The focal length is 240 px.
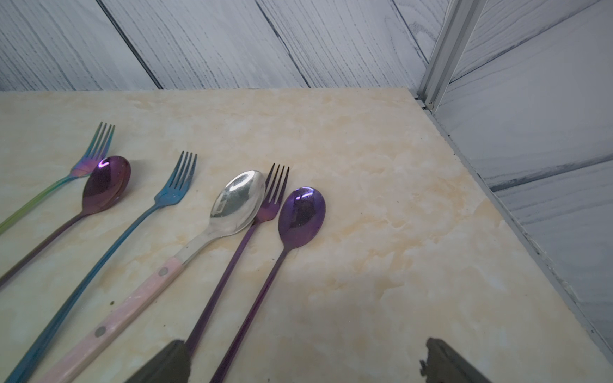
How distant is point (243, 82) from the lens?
1.242 feet

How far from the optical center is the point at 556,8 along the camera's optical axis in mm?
288

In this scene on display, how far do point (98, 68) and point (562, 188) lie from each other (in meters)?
0.620

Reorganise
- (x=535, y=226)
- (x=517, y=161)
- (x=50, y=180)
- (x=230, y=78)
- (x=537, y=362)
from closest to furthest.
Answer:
(x=537, y=362) → (x=50, y=180) → (x=535, y=226) → (x=517, y=161) → (x=230, y=78)

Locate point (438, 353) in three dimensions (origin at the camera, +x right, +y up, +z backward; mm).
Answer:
(46, -53, -80)

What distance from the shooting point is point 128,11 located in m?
0.318

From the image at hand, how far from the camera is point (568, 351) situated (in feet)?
0.523

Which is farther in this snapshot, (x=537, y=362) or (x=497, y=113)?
(x=497, y=113)

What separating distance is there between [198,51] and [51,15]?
171mm

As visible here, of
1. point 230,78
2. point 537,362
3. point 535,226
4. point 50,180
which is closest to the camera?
point 537,362

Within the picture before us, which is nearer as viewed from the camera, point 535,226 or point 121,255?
point 121,255

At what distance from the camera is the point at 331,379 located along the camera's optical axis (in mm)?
142

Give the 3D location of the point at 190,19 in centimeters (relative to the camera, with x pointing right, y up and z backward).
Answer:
(-15.5, 21.4, -33.0)

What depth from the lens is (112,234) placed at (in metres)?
0.194

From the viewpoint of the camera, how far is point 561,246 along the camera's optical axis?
242 millimetres

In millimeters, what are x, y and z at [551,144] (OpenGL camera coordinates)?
(298, 52, -284)

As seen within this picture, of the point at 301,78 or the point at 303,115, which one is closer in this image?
the point at 303,115

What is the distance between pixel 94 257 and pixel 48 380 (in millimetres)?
74

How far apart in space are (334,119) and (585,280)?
11.80 inches

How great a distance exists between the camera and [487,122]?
0.337 metres

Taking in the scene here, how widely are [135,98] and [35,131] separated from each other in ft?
0.336

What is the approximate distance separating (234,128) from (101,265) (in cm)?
17.9

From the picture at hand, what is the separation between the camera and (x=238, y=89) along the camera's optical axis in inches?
13.56
